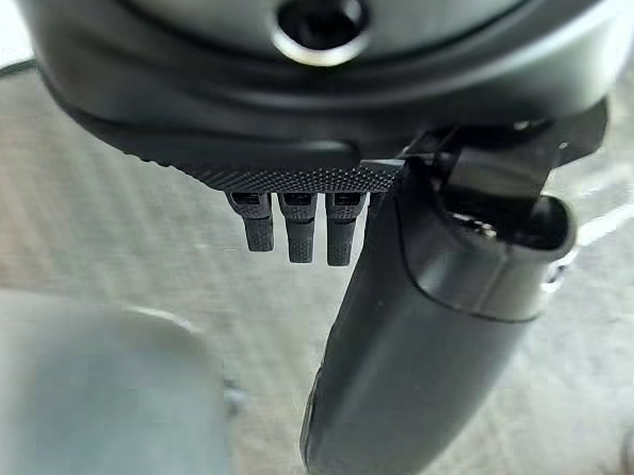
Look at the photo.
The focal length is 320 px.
<question>Work out how far the spot at pixel (2,210) is from the camera's viewpoint.</question>
<answer>48.3 centimeters</answer>
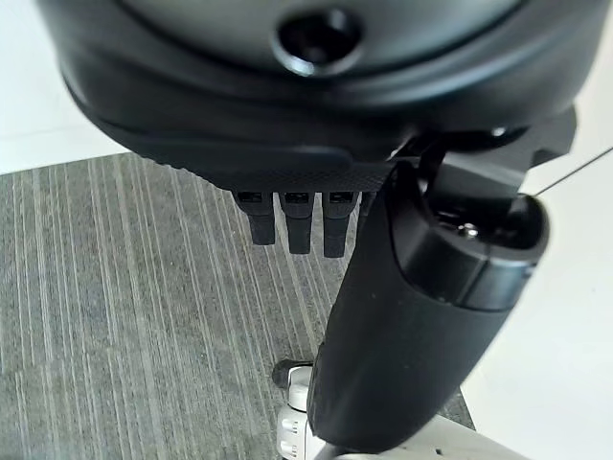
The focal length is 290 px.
<question>Work out how far the spot at pixel (563,162) is from the camera's viewpoint.</question>
<answer>29.4 centimeters</answer>
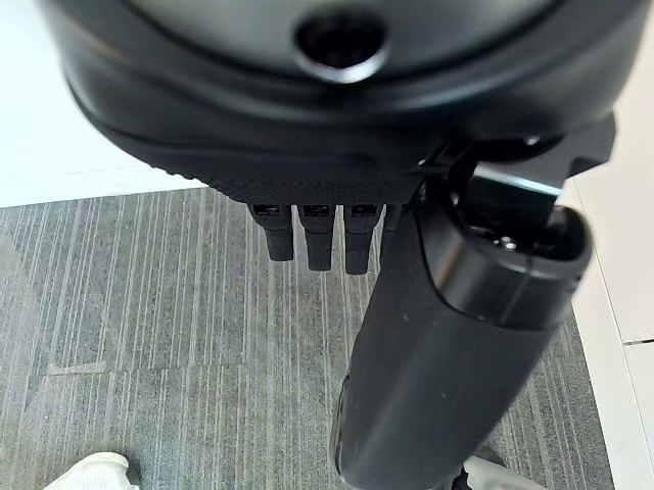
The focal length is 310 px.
<question>Work out how far the spot at pixel (118,469) is from the camera's viewpoint.</question>
<answer>54.0 centimeters</answer>
